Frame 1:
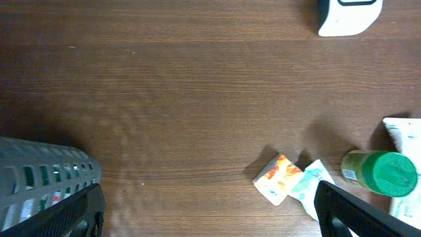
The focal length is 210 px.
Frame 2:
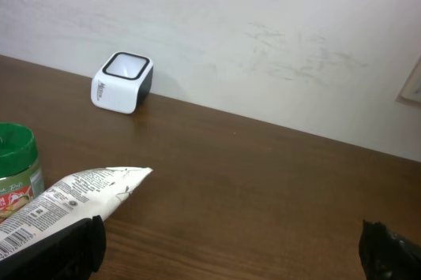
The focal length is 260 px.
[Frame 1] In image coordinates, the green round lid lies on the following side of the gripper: right.
